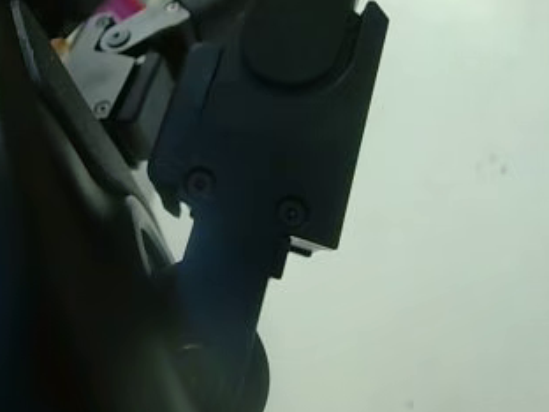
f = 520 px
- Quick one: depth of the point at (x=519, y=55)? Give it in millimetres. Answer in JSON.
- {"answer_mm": 239}
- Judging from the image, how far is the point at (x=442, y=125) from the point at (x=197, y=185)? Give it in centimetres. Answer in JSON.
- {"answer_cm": 21.1}
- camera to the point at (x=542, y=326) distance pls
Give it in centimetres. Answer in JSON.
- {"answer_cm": 17.9}
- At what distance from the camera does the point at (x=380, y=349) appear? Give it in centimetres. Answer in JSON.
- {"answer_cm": 23.6}
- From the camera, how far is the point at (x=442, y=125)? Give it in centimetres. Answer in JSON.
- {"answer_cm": 26.5}
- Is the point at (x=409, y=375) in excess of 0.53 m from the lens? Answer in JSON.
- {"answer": false}
